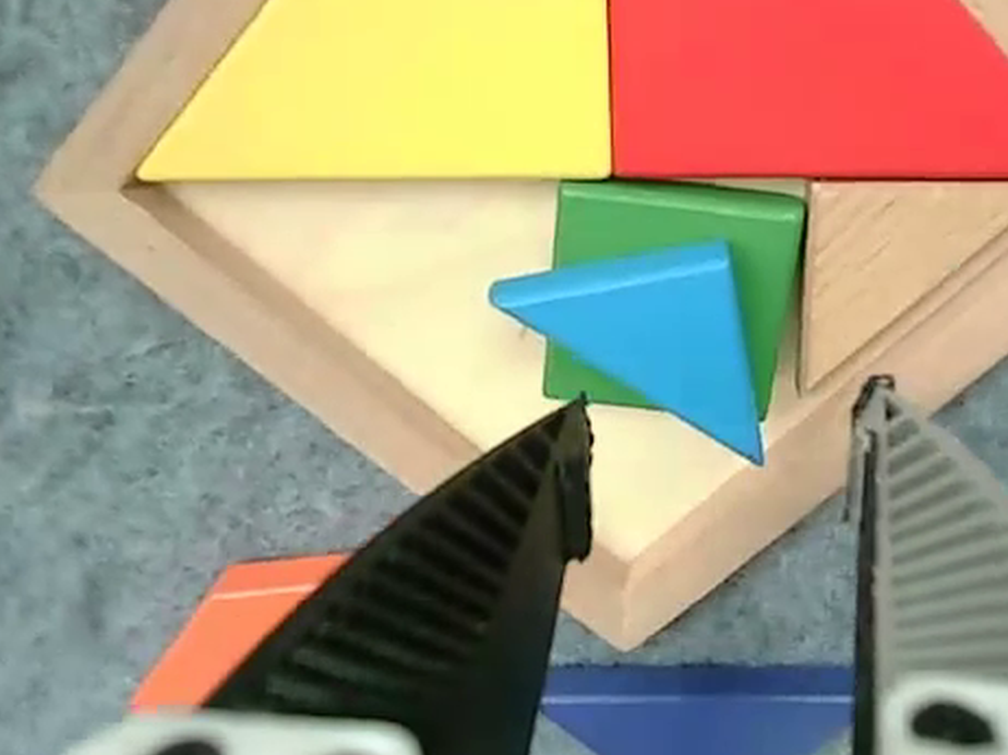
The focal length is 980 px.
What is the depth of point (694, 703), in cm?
17.8
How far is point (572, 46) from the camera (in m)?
0.132
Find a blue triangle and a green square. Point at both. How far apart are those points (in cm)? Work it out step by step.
Blue triangle: at (701, 734), depth ≈ 18.0 cm
Green square: at (609, 219), depth ≈ 14.1 cm
Gap in the image plane ≈ 9.3 cm
Depth gap = 18.0 - 14.1 = 3.9 cm
Total distance = sqrt(gap in the image plane^2 + depth gap^2) = sqrt(9.3^2 + 3.9^2) = 10.1 cm
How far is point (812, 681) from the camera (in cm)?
18.1
